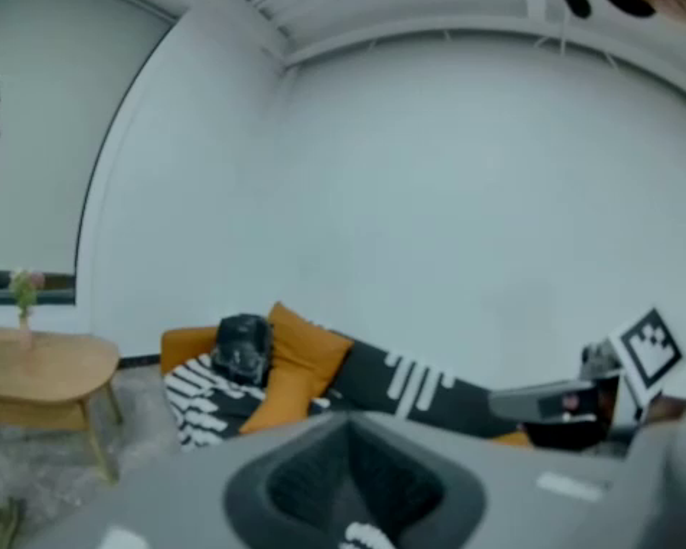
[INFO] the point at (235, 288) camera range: 1.6 m.
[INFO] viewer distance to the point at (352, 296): 1.1 m.
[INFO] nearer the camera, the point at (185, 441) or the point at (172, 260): The point at (185, 441).
